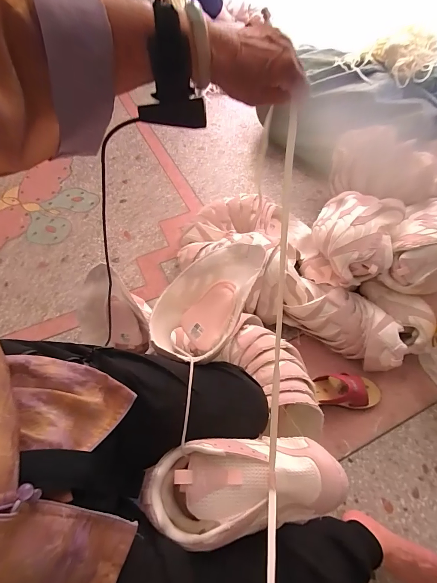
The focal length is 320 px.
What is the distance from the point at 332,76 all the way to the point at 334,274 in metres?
0.76

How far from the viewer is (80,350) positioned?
395 mm

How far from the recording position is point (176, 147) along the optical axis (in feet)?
4.51

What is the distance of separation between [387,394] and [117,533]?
2.396ft

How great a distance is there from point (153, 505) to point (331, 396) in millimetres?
562

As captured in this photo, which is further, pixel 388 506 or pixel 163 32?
pixel 388 506

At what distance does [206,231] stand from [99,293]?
0.41m

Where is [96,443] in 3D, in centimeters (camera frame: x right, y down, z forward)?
(-12.4, 15.5, 31.1)

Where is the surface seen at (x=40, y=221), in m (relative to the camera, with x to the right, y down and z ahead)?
(-0.620, -0.241, 1.082)

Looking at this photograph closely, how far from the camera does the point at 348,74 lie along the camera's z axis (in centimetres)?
115.0

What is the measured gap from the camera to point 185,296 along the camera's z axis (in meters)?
0.56

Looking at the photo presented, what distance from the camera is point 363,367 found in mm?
825

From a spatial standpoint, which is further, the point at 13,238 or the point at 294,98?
the point at 13,238

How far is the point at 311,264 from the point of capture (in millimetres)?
940

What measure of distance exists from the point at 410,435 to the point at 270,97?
31.89 inches

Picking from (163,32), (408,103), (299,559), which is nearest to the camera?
(163,32)

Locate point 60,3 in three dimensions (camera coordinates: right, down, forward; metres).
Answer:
(-0.119, -0.215, 0.240)

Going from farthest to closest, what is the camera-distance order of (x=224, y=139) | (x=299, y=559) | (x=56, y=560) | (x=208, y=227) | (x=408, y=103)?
1. (x=224, y=139)
2. (x=408, y=103)
3. (x=208, y=227)
4. (x=299, y=559)
5. (x=56, y=560)

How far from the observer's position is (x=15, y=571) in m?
0.22

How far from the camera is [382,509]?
0.68 m

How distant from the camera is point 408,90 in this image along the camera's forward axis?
1.13m

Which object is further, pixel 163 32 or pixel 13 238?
pixel 13 238

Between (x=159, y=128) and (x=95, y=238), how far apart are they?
2.227ft
